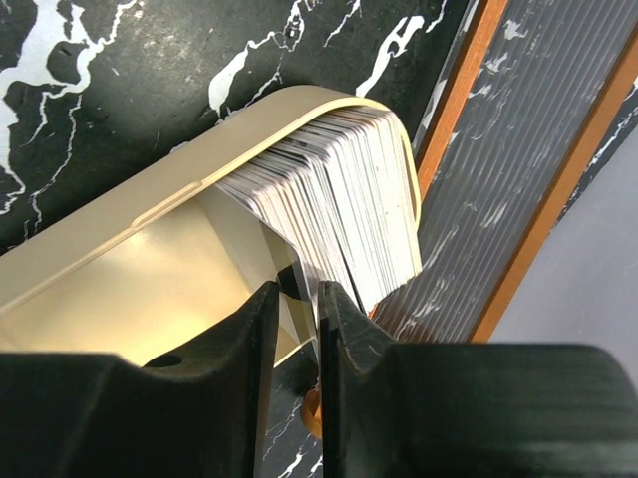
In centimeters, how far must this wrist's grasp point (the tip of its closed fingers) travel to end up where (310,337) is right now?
3.2

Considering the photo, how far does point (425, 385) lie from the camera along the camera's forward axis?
0.032m

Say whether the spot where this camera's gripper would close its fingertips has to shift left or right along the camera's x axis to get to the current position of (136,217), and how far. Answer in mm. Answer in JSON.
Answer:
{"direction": "left", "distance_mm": 48}

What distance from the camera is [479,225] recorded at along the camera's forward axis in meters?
0.306

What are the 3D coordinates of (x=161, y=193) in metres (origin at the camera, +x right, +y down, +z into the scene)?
(-0.050, -0.016, 0.124)

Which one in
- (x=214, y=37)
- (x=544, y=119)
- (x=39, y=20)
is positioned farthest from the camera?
(x=544, y=119)

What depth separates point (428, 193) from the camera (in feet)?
0.842

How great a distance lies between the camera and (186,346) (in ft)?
0.273

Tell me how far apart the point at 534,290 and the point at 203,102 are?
1.298ft

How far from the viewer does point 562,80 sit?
0.273 m

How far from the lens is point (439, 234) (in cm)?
28.4

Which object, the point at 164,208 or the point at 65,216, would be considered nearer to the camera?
the point at 164,208

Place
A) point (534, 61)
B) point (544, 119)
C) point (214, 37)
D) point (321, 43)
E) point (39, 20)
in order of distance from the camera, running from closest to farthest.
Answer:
1. point (39, 20)
2. point (214, 37)
3. point (321, 43)
4. point (534, 61)
5. point (544, 119)

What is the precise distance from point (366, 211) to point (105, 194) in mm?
94

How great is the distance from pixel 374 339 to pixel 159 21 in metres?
0.129

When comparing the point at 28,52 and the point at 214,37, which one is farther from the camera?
the point at 214,37

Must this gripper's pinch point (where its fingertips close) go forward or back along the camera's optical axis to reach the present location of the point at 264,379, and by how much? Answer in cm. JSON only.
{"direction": "back", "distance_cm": 5.5}

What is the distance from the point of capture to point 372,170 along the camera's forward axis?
138 mm

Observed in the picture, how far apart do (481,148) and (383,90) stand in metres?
0.102

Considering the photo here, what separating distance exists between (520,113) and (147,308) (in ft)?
0.863

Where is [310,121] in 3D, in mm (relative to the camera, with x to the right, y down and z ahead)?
(-3, -44, 141)

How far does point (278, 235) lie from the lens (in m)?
0.131

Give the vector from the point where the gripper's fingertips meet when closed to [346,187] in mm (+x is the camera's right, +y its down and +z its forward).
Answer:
(17, -36, -15)

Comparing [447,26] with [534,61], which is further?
[534,61]

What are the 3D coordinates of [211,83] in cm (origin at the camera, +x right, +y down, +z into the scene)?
(-4.2, -6.3, 15.3)

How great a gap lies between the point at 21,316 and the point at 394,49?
0.198m

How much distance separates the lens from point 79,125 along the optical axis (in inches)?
5.37
